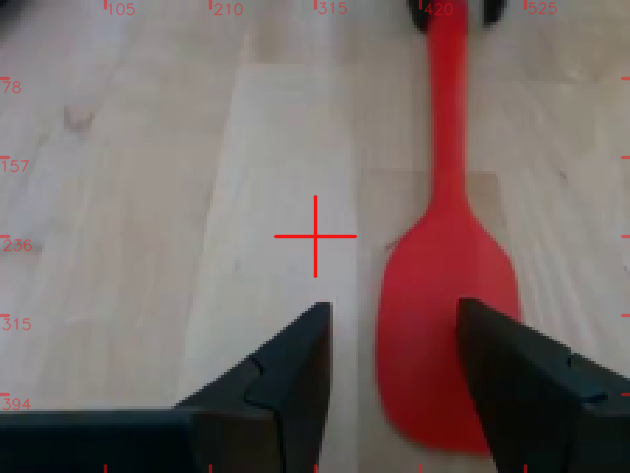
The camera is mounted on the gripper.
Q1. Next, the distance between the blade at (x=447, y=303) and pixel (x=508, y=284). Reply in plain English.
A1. A string stretched from the blade at (x=447, y=303) to pixel (x=508, y=284) would measure 0.8 inches.

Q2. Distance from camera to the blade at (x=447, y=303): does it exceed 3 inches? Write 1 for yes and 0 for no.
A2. 1

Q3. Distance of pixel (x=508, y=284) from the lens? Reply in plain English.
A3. The image puts pixel (x=508, y=284) at a depth of 4.7 inches.

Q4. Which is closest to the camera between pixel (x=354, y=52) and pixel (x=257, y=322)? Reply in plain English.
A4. Of the two, pixel (x=354, y=52) and pixel (x=257, y=322), the one nearest the camera is pixel (x=257, y=322).

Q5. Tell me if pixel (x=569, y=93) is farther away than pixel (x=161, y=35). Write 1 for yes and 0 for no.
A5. 0

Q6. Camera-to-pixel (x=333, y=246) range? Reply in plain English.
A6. The estimated depth of pixel (x=333, y=246) from the camera is 5.2 inches.

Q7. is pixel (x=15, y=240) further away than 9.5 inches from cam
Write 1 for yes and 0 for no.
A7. 0

